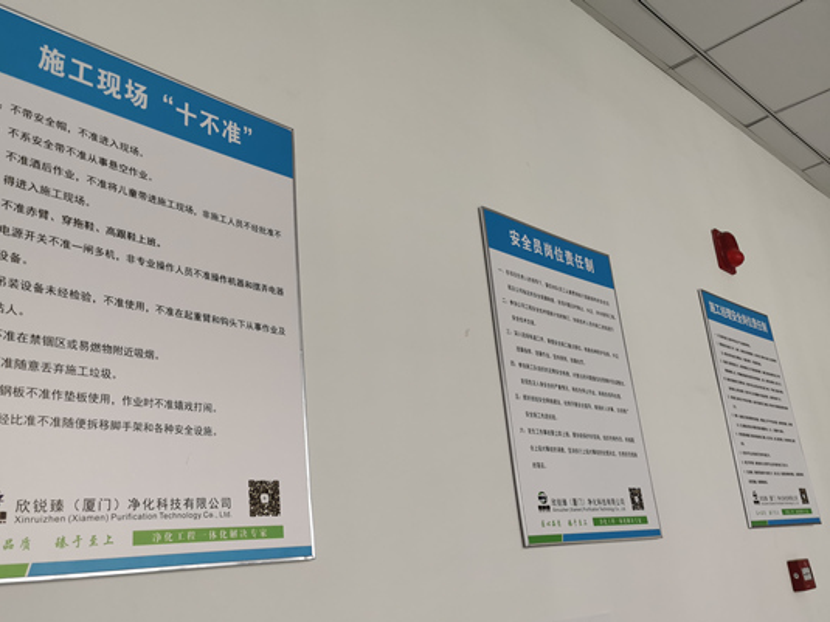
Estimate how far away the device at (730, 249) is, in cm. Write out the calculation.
Edge pixels: (723, 231), (733, 275)
Actual span ≈ 14.9 cm
Span in pixels = sqrt((733 - 723)^2 + (275 - 231)^2) = 45 px
Focal length ≈ 730 px
Distance from the camera = focal length * actual span / span in pixels = 730 * 14.9 / 45 = 241.7 cm
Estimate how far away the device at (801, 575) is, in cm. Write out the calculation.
Edge pixels: (798, 559), (805, 591)
Actual span ≈ 9.6 cm
Span in pixels = sqrt((805 - 798)^2 + (591 - 559)^2) = 33 px
Distance from the camera = focal length * actual span / span in pixels = 730 * 9.6 / 33 = 212.4 cm
